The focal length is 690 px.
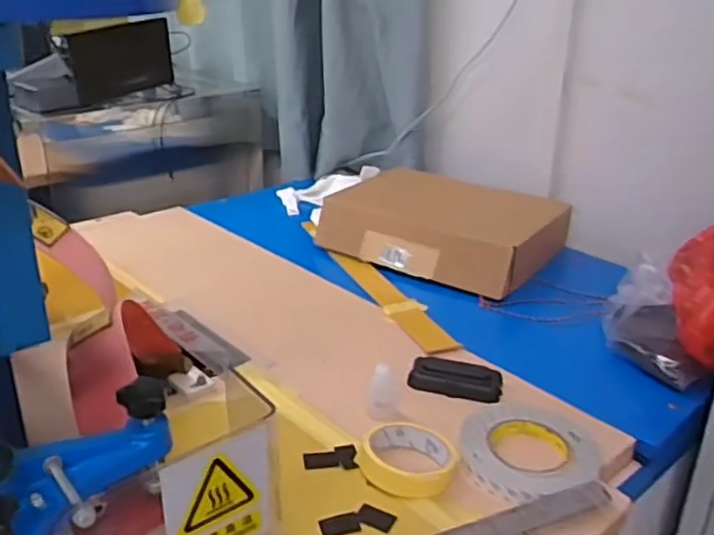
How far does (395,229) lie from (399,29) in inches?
19.27

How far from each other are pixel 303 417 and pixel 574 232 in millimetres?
861

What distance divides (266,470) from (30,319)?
0.203 m

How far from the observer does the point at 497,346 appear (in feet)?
3.403

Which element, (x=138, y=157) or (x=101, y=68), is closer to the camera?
(x=101, y=68)

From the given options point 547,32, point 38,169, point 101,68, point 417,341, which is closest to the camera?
point 101,68

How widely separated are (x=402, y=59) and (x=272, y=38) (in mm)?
302

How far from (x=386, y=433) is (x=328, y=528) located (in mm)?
134

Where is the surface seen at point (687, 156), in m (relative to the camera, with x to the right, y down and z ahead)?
(0.482, -0.162, 1.013)

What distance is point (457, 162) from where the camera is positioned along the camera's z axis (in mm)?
1492

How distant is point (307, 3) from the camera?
1440 mm

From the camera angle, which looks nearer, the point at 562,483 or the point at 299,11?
the point at 562,483

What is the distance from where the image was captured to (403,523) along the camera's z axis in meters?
0.625

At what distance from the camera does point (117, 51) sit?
0.349 m

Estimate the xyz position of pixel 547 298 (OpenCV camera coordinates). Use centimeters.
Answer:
(29.0, 4.6, 105.7)

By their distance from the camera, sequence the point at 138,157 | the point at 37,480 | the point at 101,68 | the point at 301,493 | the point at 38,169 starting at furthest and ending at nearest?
the point at 138,157
the point at 38,169
the point at 301,493
the point at 37,480
the point at 101,68

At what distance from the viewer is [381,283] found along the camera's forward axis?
1.103 meters

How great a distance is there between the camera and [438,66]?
1.482m

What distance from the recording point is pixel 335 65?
1.474 metres

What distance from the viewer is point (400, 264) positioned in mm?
1122

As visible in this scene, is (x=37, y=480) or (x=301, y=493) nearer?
(x=37, y=480)

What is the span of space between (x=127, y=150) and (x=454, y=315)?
2.933 feet

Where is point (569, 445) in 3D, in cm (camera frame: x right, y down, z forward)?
(22.1, 18.5, 72.5)
